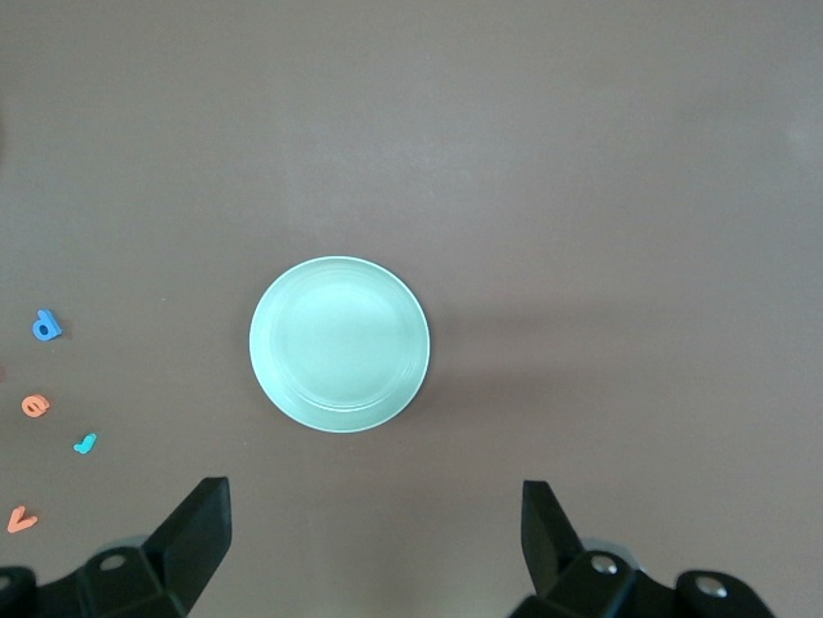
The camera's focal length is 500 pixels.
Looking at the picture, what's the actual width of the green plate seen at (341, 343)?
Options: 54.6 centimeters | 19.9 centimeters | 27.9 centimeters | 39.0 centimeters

19.9 centimeters

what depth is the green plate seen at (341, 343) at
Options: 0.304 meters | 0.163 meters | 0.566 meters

0.566 meters

